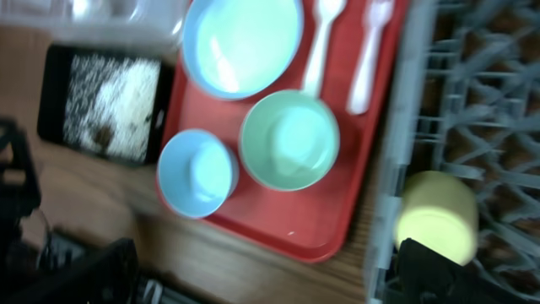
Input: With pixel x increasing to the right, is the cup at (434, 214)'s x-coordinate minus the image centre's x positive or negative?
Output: Positive
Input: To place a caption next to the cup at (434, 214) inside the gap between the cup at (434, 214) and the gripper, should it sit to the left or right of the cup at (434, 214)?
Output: Left
